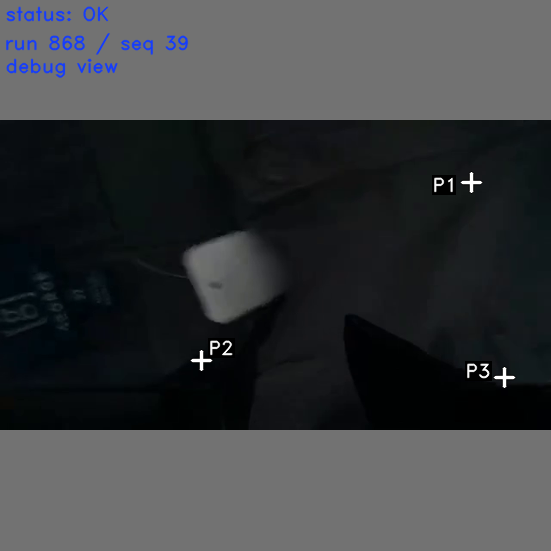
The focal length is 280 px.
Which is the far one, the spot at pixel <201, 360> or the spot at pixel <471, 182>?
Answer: The spot at pixel <471, 182>.
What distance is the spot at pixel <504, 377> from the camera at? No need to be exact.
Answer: 25 centimetres.
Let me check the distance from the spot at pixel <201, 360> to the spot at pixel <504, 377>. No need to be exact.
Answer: 30 centimetres.
